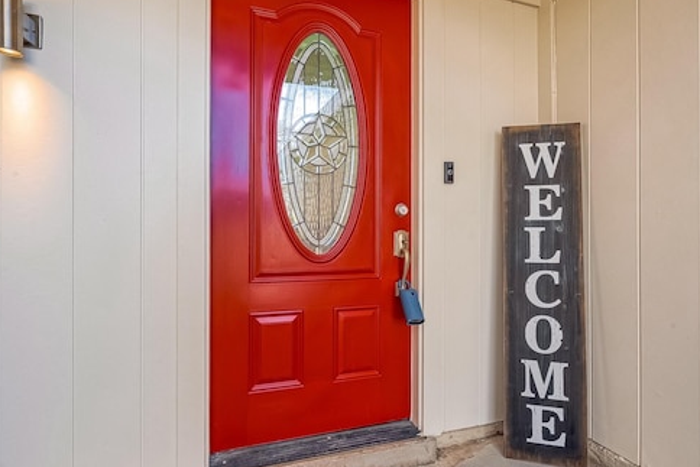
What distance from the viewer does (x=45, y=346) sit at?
1250mm

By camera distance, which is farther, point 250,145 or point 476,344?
point 476,344

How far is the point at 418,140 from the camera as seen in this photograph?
1662mm

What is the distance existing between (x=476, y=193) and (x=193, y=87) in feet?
4.15

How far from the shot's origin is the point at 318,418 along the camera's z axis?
5.32ft

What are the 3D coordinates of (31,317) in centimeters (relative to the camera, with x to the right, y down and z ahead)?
(-102, 26, 123)

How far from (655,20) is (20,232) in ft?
7.55

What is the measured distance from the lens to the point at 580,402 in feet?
5.28

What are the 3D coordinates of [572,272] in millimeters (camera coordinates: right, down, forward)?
(941, 162, 1627)

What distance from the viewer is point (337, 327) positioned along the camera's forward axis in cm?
164

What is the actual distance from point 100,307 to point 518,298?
5.32 ft

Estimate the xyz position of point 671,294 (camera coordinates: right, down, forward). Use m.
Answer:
(1.14, 0.21, 1.37)

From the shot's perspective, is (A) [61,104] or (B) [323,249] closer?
(A) [61,104]

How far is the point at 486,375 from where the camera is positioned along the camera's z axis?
5.94 feet

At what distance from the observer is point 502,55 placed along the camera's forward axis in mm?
1786

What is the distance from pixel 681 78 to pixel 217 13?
1.68 metres

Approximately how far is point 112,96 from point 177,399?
3.52 feet

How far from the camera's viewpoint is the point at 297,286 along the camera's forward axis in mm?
1566

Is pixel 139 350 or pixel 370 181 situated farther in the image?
pixel 370 181

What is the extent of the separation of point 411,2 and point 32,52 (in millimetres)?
1448

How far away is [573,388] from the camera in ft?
5.31
